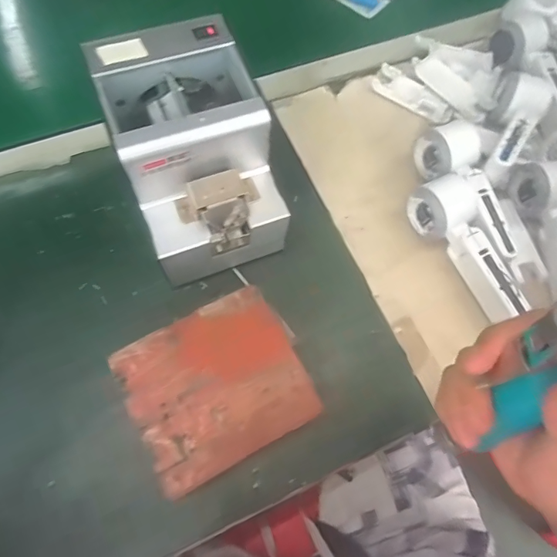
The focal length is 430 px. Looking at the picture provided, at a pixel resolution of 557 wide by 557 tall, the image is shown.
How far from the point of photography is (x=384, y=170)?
0.51 meters

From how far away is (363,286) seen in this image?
1.476 ft

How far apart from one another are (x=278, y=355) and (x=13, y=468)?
0.26 metres

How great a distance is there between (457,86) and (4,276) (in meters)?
0.56

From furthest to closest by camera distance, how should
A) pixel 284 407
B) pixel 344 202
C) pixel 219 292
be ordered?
pixel 344 202 > pixel 219 292 > pixel 284 407

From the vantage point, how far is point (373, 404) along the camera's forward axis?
16.44 inches

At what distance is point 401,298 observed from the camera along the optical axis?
44.6 cm

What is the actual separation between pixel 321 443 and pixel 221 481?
0.10m

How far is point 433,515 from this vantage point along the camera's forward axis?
0.52 m

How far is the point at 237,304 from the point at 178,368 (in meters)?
0.08

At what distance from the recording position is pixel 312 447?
0.40 meters

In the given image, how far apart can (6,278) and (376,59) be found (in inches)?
19.65

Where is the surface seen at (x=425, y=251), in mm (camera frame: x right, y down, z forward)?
(158, -29, 460)

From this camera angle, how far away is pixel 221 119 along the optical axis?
33.8 cm

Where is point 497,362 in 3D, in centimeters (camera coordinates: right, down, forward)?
(11.2, 4.3, 22.1)

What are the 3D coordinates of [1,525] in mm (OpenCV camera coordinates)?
(-238, 213, 375)

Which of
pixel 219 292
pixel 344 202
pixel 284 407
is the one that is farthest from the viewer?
pixel 344 202

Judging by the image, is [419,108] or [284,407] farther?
[419,108]

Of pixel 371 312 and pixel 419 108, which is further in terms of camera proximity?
pixel 419 108

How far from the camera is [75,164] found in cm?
46.7

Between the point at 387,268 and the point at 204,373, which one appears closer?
the point at 204,373

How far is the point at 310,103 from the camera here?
0.53 m

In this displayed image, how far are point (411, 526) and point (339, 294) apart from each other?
29.6cm
